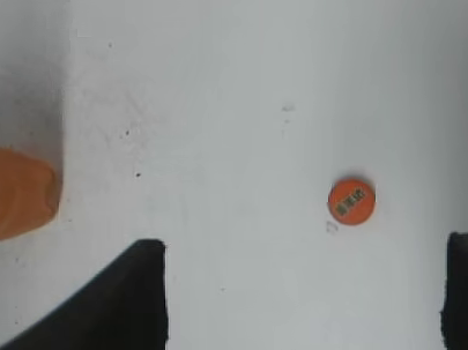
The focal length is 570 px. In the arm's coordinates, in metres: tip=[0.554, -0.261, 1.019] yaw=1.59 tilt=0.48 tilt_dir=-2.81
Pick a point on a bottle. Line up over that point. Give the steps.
Bottle: at (0, 194)
Where the gripper would land: (359, 213)
Gap right in the image ≈ -0.202 m
Gap up in the image ≈ 0.014 m
Image right, in the arm's axes = (cos(yaw), sin(yaw)) = (cos(1.59), sin(1.59)) = (-0.019, 1.000)
Image up, in the arm's axes = (-sin(yaw), cos(yaw)) = (-1.000, -0.019)
Move = gap right × image right + gap up × image up = -0.202 × (-0.019, 1.000) + 0.014 × (-1.000, -0.019) = (-0.010, -0.202) m
New position = tip + move = (0.554, -0.261) + (-0.010, -0.202) = (0.544, -0.463) m
Distance to move = √((-0.010)² + (-0.202)²) = 0.202 m
Already lined up (within 0.02 m)? 0.202 ≥ 0.02, so no
